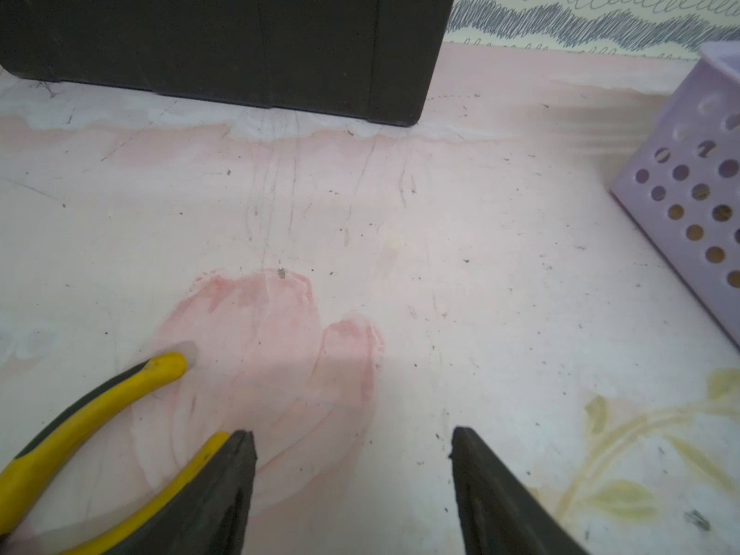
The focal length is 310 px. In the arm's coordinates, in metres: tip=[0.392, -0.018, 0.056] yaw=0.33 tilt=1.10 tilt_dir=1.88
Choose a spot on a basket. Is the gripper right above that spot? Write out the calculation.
Basket: pixel (708, 186)
Where the gripper would land: (350, 464)
Error right in the picture: about 0.191 m
Error up in the picture: about 0.116 m
Picture right, in the arm's axes = (cos(yaw), sin(yaw)) = (cos(0.33), sin(0.33)) = (0.946, 0.324)
Picture up, in the arm's axes = (-sin(yaw), cos(yaw)) = (-0.324, 0.946)
Move = error right * picture right + error up * picture up = 0.191 * (0.946, 0.324) + 0.116 * (-0.324, 0.946) = (0.143, 0.172) m
Target = tip + move = (0.392, -0.018) + (0.143, 0.172) = (0.535, 0.154) m
Length of the move = sqrt(0.143^2 + 0.172^2) = 0.224 m
Lined up (within 0.02 m)? 0.224 >= 0.02, so no
